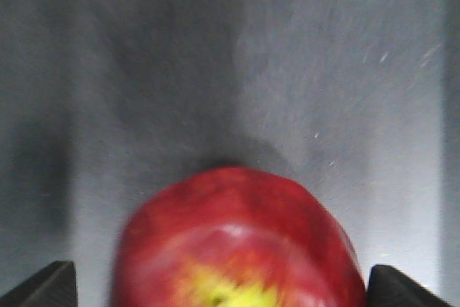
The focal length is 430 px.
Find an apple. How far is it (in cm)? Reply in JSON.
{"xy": [237, 296], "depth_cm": 10.2}
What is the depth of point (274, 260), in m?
0.10
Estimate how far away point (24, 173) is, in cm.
17.4
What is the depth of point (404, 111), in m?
0.18
